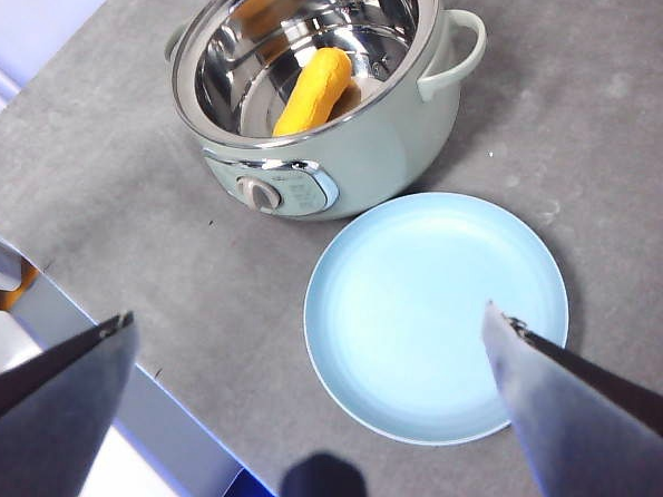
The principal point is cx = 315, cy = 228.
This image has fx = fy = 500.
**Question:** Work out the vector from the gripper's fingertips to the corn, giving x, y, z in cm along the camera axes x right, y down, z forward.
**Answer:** (0.7, -15.7, 31.8)

